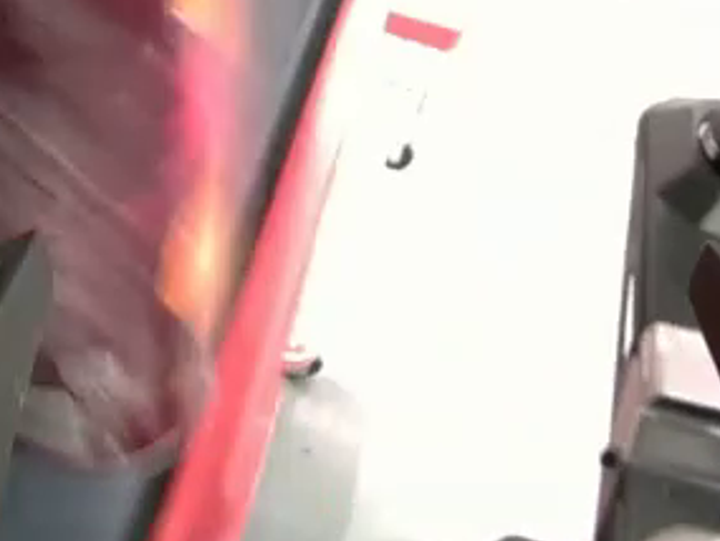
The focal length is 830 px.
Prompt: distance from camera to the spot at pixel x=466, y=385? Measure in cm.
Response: It's 144.4 cm away.

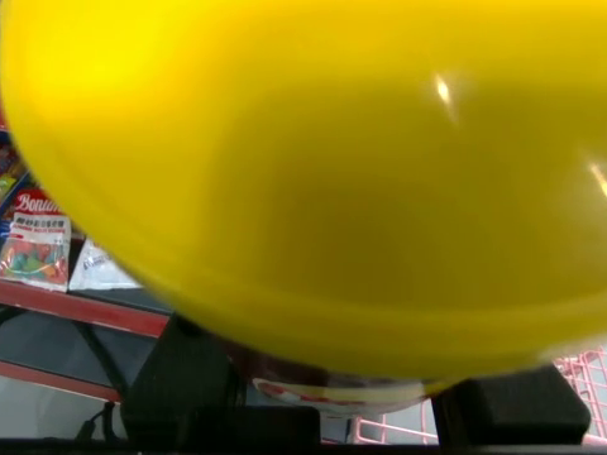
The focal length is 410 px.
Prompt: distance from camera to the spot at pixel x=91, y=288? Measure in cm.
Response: It's 63.4 cm away.

